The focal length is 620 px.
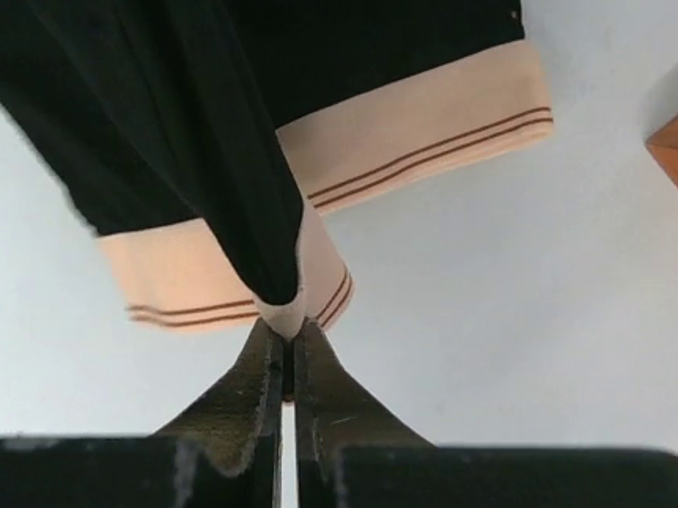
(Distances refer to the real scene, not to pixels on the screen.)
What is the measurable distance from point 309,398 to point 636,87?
20.6 cm

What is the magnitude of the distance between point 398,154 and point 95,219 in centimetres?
12.2

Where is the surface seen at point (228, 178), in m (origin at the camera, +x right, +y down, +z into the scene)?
(-0.025, -0.017, 0.141)

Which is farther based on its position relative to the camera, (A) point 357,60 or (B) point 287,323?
(A) point 357,60

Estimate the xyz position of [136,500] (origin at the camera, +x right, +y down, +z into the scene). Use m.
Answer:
(-0.011, 0.013, 0.033)

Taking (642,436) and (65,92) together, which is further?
(642,436)

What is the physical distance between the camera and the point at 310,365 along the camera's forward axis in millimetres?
107

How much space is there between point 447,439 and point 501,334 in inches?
2.06

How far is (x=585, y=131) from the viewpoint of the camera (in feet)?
0.802

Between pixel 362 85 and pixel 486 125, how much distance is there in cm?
4.8

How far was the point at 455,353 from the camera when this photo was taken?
0.263 m

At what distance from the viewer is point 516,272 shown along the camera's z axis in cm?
25.6

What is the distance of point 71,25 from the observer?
137mm

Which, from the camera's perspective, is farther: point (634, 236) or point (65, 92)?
point (634, 236)

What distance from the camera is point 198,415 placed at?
0.085 m

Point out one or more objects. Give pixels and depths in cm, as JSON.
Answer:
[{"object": "striped waistband", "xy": [430, 132], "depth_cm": 23.3}]

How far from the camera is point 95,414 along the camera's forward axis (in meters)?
0.264

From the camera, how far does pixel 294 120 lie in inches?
9.11
